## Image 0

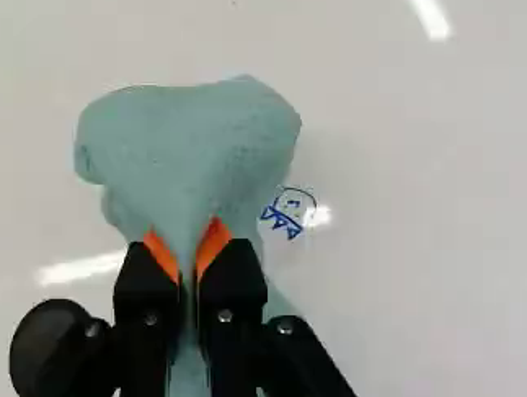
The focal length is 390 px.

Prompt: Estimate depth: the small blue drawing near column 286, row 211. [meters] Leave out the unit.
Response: 0.341

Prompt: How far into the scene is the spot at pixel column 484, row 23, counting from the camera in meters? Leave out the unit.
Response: 0.366

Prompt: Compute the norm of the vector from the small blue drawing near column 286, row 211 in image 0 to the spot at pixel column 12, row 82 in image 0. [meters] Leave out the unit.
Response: 0.355

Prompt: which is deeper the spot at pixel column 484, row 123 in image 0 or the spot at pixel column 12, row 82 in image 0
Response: spot at pixel column 12, row 82 in image 0

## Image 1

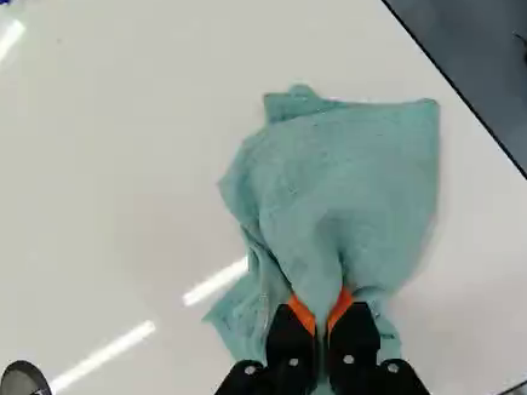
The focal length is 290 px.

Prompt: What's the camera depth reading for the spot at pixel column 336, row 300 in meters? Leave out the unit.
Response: 0.141

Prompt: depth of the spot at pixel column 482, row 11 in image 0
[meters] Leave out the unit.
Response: 0.370

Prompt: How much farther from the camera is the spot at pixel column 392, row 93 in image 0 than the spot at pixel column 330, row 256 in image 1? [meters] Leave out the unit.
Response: 0.202

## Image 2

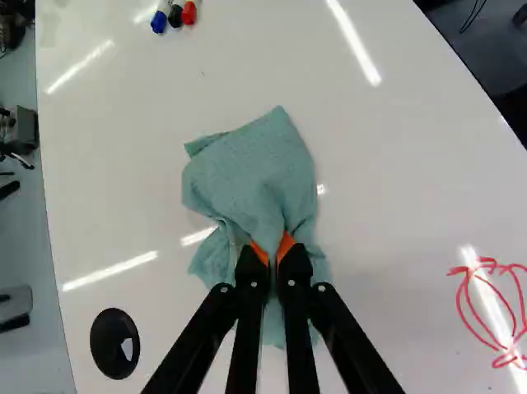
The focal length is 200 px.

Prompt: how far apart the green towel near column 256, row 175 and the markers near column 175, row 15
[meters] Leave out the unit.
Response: 0.287

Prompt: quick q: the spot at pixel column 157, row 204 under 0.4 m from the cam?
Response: Yes.

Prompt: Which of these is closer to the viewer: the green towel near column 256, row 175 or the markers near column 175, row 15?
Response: green towel

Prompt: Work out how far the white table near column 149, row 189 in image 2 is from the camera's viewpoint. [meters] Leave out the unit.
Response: 0.272

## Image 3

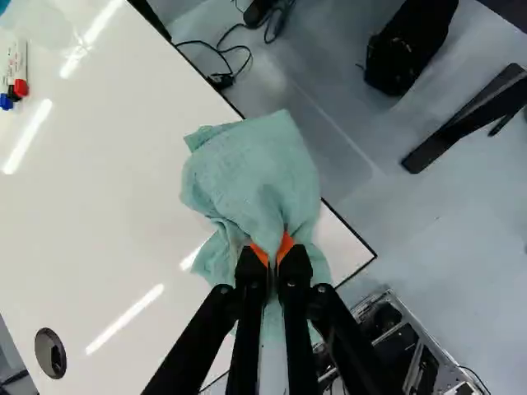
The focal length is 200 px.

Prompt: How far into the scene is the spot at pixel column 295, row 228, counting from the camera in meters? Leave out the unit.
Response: 0.168

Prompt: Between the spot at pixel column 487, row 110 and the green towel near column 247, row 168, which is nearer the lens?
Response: green towel near column 247, row 168

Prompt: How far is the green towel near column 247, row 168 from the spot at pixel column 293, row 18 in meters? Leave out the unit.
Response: 1.268

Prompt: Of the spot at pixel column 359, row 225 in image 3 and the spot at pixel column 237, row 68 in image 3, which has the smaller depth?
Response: spot at pixel column 359, row 225 in image 3

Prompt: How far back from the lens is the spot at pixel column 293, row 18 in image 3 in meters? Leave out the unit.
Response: 1.007

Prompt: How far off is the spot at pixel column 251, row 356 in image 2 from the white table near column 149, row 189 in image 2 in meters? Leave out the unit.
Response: 0.259

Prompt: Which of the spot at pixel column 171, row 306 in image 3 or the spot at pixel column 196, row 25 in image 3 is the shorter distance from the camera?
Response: spot at pixel column 171, row 306 in image 3

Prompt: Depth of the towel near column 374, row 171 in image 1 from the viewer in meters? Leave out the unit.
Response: 0.177

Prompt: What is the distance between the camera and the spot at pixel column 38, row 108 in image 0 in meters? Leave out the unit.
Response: 0.396

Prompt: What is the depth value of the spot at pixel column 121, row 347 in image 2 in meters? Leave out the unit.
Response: 0.251

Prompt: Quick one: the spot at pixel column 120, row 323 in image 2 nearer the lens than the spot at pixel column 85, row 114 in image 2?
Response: Yes.

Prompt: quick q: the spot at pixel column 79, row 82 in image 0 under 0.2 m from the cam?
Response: No.

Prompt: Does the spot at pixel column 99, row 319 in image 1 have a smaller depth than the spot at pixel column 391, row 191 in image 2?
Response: No.

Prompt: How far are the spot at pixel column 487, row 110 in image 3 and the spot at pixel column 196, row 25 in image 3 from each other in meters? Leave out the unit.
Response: 1.450

